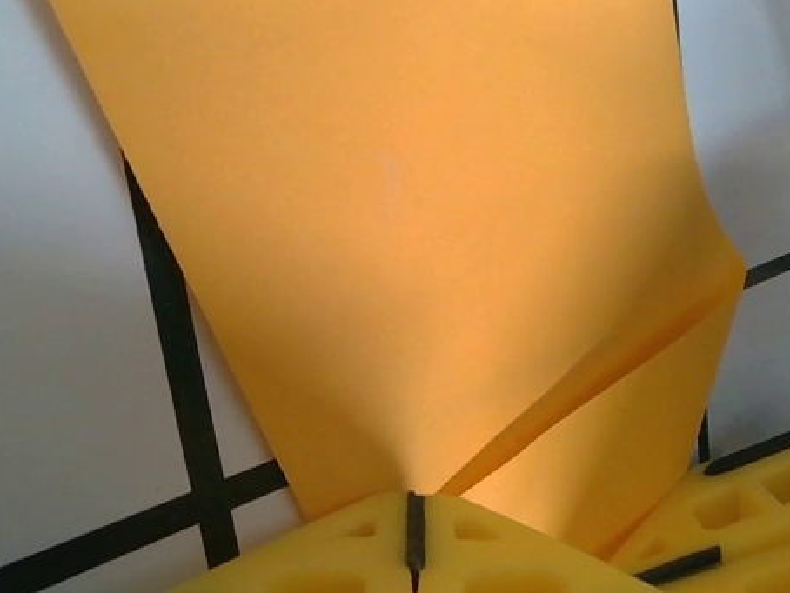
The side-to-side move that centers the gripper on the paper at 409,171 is 0.1 cm to the left.
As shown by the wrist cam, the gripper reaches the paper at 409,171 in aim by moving up.
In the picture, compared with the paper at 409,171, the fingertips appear lower.
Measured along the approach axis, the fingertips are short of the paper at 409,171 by 2.1 cm.
